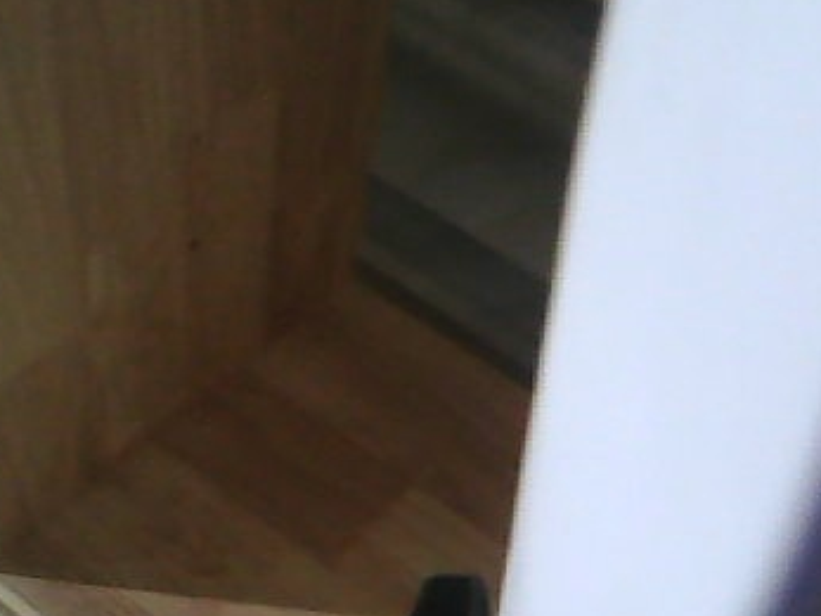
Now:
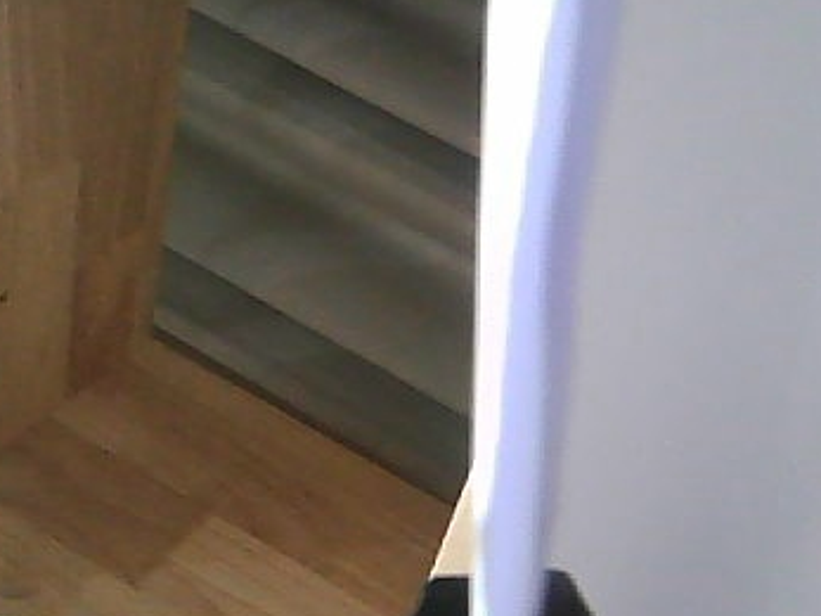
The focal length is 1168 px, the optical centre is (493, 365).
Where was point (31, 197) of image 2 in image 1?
[223, 133]
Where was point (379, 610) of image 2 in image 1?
hidden
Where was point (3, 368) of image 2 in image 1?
[195, 319]
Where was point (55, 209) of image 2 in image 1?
[250, 144]
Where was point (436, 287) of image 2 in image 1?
hidden
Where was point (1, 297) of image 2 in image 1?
[190, 244]
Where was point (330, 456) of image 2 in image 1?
hidden
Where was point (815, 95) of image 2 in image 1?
out of view
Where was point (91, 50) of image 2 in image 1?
out of view
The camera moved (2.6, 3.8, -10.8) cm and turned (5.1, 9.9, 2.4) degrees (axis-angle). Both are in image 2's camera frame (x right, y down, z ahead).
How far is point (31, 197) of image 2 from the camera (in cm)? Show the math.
Same point in image 1: (223, 133)
Lens distortion: small
With the camera's turn undone = (223, 133) rotated by (-5.1, -9.9, -2.4) degrees = (-3, 246)
Disparity in y = 246 - 197 = 49 px
Pixels from centre = 246 - 365 = -119 px
Depth = (focal length · move down - pixels from centre · move ahead) / disparity = (1168 · 3.8 - (-119) · (-10.8)) / 49 = (4438.4 - 1285.2) / 49 = 3153.2 / 49 = 64.4 cm
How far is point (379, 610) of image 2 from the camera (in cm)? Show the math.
Same point in image 1: hidden, so can't triangulate
Depth by eye ≈ 73.8 cm
